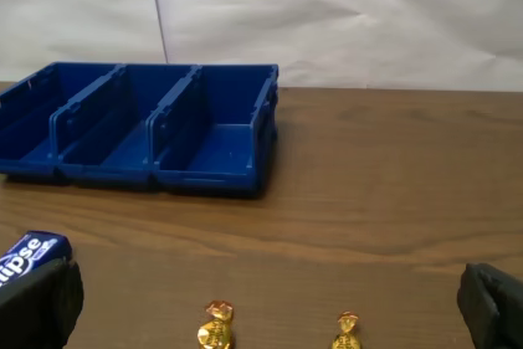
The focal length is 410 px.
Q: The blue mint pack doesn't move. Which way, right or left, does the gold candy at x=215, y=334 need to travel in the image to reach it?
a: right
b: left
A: b
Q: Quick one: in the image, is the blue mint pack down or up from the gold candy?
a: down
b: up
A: b
